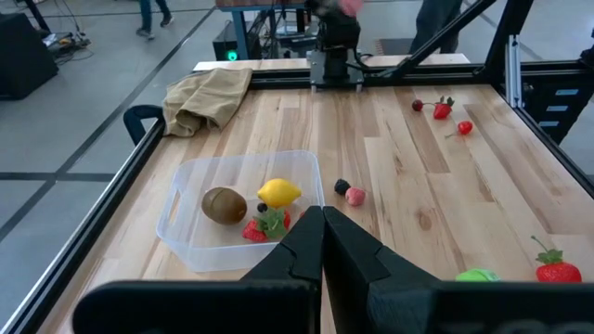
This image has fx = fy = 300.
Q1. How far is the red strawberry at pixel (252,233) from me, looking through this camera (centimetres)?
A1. 41.2 cm

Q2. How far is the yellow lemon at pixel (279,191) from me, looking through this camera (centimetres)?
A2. 42.9 cm

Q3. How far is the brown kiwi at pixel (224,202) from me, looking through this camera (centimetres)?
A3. 41.8 cm

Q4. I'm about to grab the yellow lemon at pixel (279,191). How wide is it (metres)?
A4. 0.046 m

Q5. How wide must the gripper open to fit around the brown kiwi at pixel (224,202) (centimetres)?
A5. 6.3 cm

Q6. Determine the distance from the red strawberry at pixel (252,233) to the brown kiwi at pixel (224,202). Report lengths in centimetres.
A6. 5.9 cm

